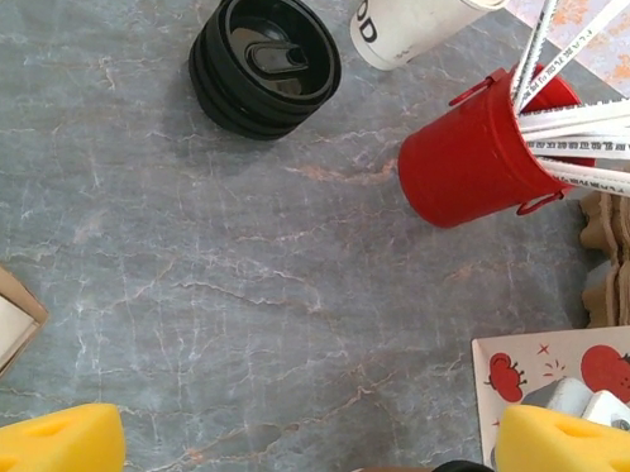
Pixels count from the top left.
farther target (the red bucket at pixel (473, 160), the surface at (578, 17)):
The surface at (578, 17)
the surface at (588, 344) observed depth:
0.333 metres
the surface at (84, 48) depth from viewpoint:
0.307 metres
the red bucket at pixel (473, 160) / the surface at (578, 17) distance:
0.368 metres
distant one of the surface at (248, 349), the surface at (68, 418):
The surface at (248, 349)
the surface at (540, 57) camera distance:
0.603 metres
